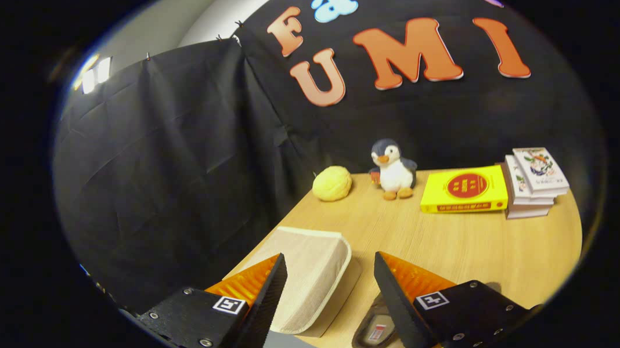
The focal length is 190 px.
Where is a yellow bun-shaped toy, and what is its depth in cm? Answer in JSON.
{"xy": [332, 182], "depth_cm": 75.0}
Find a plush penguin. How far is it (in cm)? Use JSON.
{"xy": [397, 168], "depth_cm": 62.2}
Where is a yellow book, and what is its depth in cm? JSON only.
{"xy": [464, 189], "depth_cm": 45.6}
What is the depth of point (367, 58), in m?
0.610
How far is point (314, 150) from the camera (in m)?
1.166
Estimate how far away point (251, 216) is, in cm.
105.0
